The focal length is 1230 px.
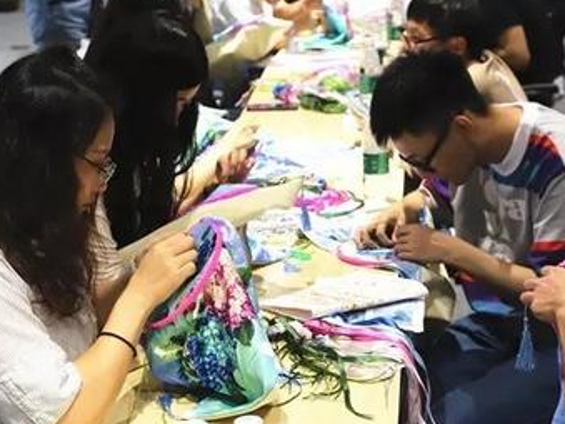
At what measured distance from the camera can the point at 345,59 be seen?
4884 mm

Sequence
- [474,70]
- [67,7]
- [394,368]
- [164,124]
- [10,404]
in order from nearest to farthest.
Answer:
[10,404] → [394,368] → [164,124] → [474,70] → [67,7]

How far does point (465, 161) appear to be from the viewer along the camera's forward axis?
264 centimetres

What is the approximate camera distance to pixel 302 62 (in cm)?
488

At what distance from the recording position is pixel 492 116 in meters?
2.61

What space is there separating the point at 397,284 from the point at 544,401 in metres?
0.40

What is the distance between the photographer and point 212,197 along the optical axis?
2805 mm

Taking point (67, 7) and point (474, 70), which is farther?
point (67, 7)

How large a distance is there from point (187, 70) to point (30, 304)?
3.03 ft

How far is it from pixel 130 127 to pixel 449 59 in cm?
70

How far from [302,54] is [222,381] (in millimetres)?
3237

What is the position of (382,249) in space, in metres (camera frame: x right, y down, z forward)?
(0.22, 0.08, 2.75)

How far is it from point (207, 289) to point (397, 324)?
1.54ft

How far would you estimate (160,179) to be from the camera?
107 inches

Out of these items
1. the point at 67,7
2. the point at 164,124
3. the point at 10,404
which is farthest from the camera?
the point at 67,7

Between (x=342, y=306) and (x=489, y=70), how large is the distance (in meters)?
1.34

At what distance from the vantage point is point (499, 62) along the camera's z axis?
3.65 m

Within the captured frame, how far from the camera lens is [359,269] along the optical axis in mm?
2630

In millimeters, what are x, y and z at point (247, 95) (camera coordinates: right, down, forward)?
(-125, -415, 4420)

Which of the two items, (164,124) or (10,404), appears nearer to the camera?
(10,404)

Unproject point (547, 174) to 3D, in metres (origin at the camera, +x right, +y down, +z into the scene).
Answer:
(0.55, -0.08, 2.56)

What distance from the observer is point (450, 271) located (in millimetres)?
2814

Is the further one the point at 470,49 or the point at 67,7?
the point at 67,7
